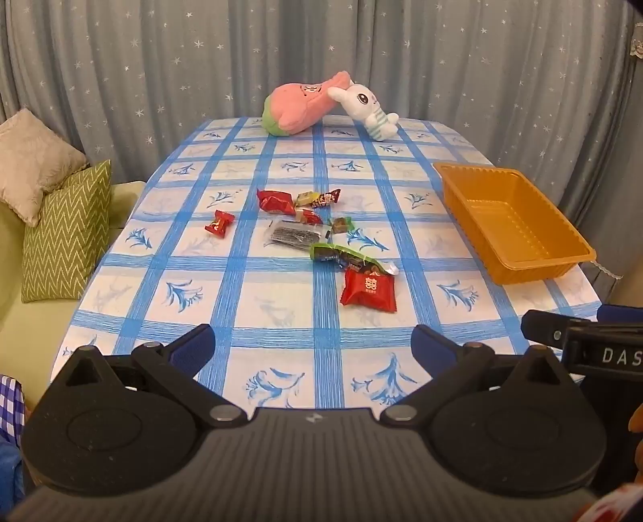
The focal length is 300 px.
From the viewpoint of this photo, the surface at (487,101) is 81.3 cm away.
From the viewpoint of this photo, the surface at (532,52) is 69.0 cm away.
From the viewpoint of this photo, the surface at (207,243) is 41.3 cm away.
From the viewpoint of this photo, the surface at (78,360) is 6.8 cm away.
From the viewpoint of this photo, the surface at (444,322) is 31.4 cm away.
